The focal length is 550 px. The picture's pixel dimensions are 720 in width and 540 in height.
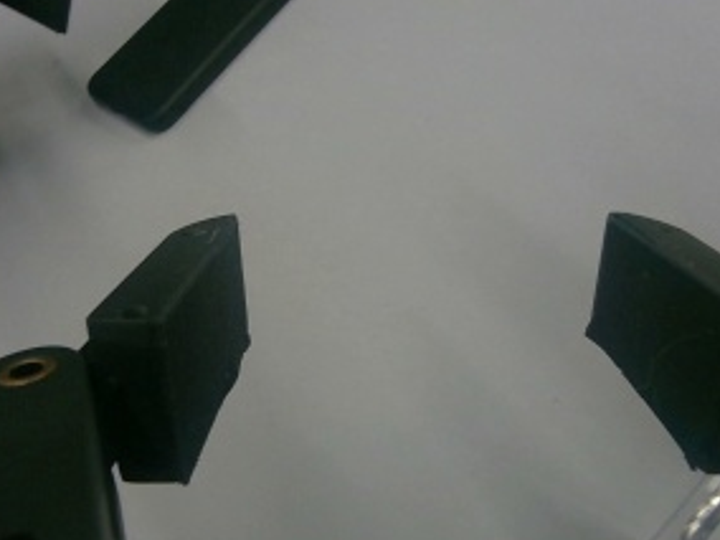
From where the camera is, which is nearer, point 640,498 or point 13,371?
point 13,371

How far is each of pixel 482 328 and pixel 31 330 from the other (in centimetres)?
21.5

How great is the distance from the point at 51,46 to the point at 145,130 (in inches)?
5.77

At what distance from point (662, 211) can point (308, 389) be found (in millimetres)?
146

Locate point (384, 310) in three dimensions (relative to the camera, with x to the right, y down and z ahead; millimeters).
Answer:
(10, 16, 214)

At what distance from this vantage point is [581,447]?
17.0 cm

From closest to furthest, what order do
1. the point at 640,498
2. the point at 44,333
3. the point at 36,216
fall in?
the point at 640,498, the point at 44,333, the point at 36,216

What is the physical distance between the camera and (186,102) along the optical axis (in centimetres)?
30.7

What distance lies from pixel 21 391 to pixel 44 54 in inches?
15.88

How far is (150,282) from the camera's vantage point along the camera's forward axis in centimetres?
8.0

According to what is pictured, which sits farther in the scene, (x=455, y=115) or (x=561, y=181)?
(x=455, y=115)

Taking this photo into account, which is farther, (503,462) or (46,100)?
(46,100)

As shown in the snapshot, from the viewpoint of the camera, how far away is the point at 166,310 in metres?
0.07

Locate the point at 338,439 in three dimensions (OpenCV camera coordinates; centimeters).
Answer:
(-0.7, 6.0, 19.7)

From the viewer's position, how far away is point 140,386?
0.239 feet

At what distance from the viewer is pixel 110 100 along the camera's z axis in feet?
1.06

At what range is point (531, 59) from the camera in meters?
0.25

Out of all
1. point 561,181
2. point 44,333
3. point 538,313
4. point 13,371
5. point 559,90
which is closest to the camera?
point 13,371

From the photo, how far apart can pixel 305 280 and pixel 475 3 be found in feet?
0.55

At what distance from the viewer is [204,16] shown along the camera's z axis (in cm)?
32.8

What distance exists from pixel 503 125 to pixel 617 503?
153mm

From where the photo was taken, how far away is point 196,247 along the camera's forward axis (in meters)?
0.09

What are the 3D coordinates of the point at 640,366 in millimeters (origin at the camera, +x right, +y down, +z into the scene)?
(48, 16, 92)
